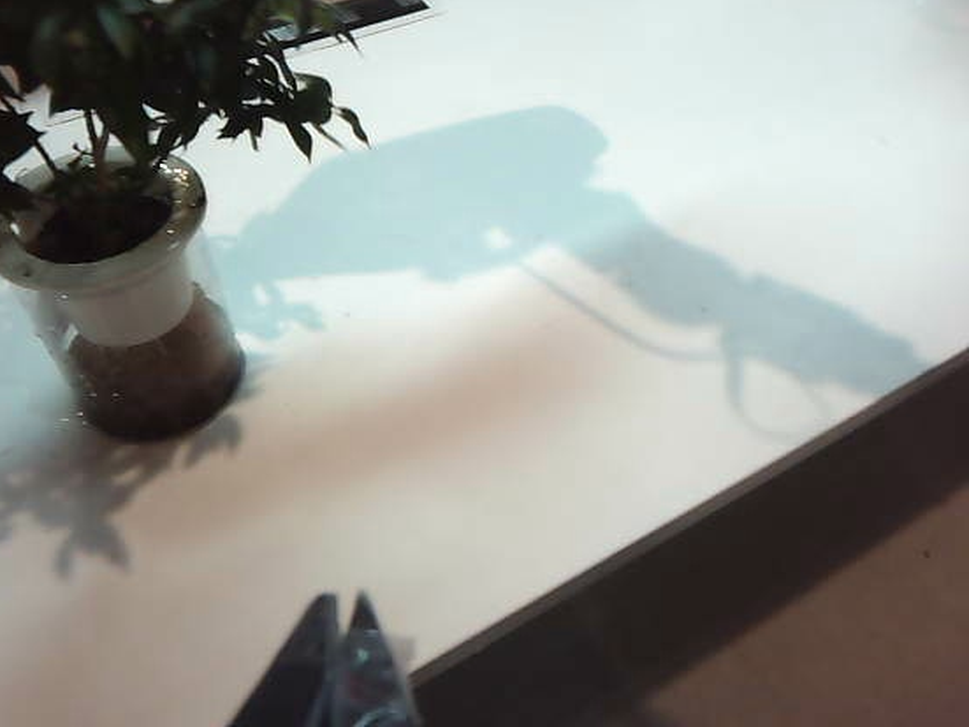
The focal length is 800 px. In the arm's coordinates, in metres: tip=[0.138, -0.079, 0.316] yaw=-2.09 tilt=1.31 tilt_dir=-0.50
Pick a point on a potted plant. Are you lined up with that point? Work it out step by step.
Potted plant: pixel (122, 6)
Spot straight below the gripper: below the image
Offset right in the image ~ -0.119 m
Offset up in the image ~ 0.274 m
Image right, in the arm's axes = (cos(yaw), sin(yaw)) = (cos(-2.09), sin(-2.09)) = (-0.496, -0.868)
Image up, in the arm's axes = (-sin(yaw), cos(yaw)) = (0.868, -0.496)
Move = offset right * image right + offset up * image up = -0.119 * (-0.496, -0.868) + 0.274 * (0.868, -0.496) = (0.297, -0.033) m
New position = tip + move = (0.138, -0.079) + (0.297, -0.033) = (0.435, -0.112) m
Length of the move = sqrt(0.297**2 + (-0.033)**2) = 0.299 m
Lined up (within 0.02 m)? 0.299 >= 0.02, so no
